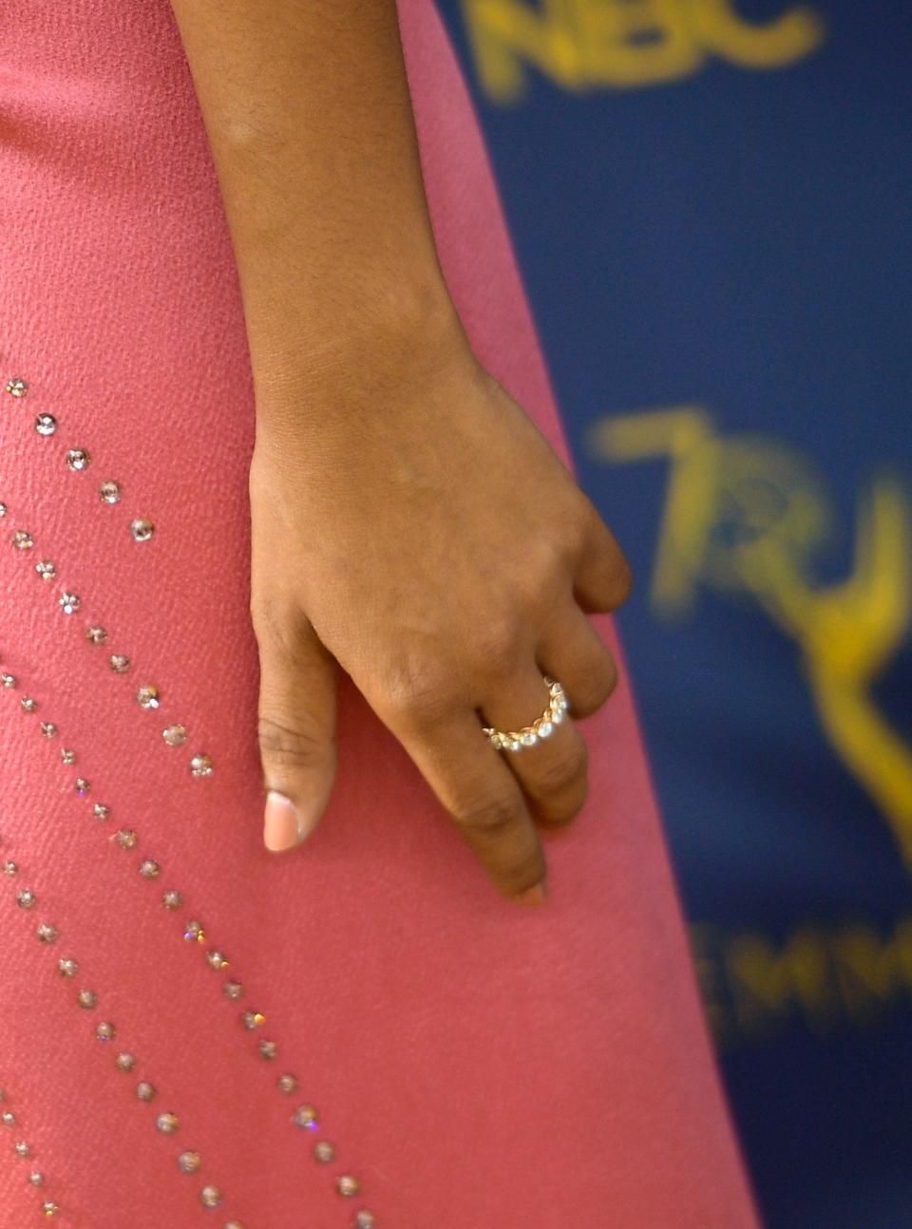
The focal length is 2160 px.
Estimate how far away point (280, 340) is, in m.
0.454
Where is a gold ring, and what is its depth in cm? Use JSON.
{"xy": [536, 726], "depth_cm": 48.1}
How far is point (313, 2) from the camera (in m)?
0.446
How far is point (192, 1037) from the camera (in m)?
0.469
